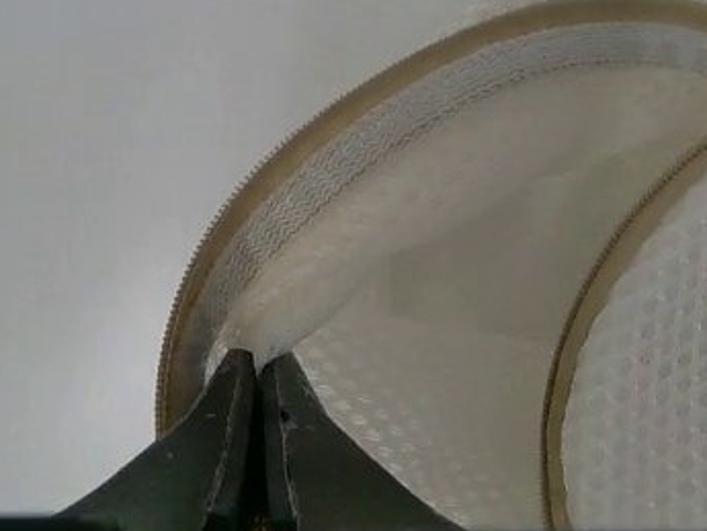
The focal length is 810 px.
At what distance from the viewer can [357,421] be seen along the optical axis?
19.9cm

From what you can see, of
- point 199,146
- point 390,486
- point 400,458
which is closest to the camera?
point 390,486

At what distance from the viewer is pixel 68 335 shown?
258mm

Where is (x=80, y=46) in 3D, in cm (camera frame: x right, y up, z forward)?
(-8.8, 7.1, 25.1)

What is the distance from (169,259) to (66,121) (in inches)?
2.32

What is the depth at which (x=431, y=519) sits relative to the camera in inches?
3.12

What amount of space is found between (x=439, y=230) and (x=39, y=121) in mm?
143

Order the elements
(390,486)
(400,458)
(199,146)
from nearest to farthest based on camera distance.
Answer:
(390,486)
(400,458)
(199,146)

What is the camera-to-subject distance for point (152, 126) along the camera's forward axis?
0.244 m

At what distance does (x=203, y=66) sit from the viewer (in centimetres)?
23.7

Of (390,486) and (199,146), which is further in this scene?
(199,146)

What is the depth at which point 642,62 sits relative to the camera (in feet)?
0.623

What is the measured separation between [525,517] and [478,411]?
29 mm

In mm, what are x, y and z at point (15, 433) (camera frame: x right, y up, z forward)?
(-116, -58, 267)

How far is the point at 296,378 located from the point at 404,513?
4.9 centimetres

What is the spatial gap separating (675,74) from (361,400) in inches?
4.17

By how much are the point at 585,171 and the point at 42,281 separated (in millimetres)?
173

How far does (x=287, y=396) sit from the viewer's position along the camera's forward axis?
0.115 meters

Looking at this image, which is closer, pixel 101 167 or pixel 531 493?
pixel 531 493

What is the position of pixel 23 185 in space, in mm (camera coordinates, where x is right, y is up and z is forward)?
(-111, 27, 261)

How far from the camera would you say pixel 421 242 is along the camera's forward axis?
7.92 inches

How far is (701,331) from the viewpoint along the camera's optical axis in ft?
0.597

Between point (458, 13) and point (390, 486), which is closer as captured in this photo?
point (390, 486)
